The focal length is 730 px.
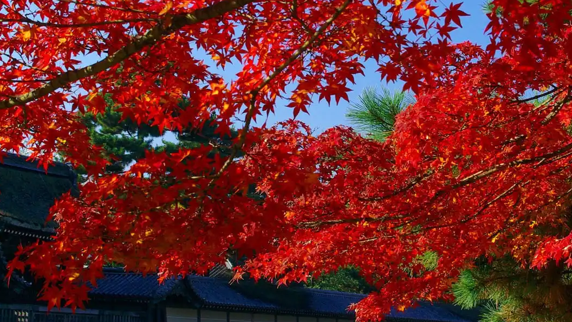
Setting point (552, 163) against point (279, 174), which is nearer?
point (279, 174)

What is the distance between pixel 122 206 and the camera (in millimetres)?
3072

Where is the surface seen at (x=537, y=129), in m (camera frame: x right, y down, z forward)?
(1.40, -0.18, 3.97)

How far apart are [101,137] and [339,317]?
11480mm

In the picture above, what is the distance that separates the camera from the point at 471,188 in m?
4.87

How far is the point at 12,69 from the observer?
12.7 ft

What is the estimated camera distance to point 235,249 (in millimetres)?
3246

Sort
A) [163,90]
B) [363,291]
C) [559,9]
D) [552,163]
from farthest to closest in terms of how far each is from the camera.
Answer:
[363,291] > [552,163] > [163,90] > [559,9]

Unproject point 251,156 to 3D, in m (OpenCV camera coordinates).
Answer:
(-0.15, -0.02, 3.36)

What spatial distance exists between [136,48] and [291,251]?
2.57 metres

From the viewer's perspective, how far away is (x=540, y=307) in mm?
6930

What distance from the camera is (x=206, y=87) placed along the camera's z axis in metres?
3.63

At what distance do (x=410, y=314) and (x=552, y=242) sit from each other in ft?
67.0

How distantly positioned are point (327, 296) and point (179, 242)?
21.1 metres

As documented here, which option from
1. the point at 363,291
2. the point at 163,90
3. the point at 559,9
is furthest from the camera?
the point at 363,291

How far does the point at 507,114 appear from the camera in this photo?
3.95 meters

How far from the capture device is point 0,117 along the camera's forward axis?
170 inches

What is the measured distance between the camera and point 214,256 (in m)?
3.70

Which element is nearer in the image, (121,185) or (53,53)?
(121,185)

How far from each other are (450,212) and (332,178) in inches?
32.6

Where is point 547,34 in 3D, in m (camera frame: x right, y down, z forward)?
(1.22, -0.59, 3.30)

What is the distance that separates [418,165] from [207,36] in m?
1.44
